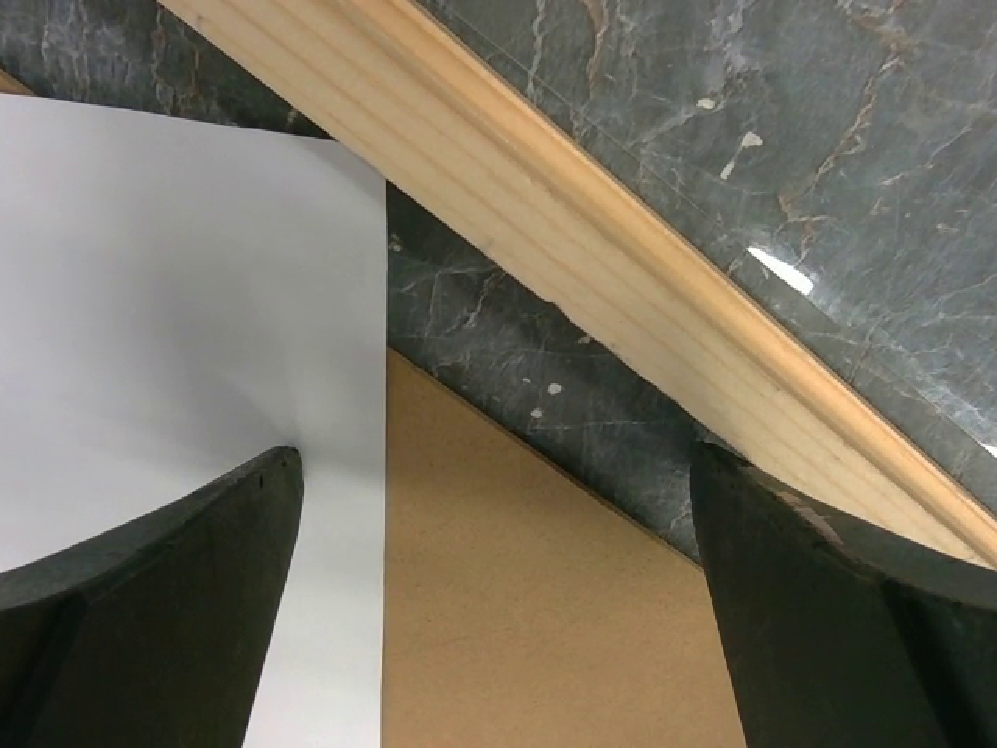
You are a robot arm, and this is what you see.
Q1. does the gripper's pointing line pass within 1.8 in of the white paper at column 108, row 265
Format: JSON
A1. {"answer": false}

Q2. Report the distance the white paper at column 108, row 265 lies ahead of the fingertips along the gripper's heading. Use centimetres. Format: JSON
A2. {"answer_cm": 2.1}

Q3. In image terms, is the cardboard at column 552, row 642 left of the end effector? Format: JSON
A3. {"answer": false}

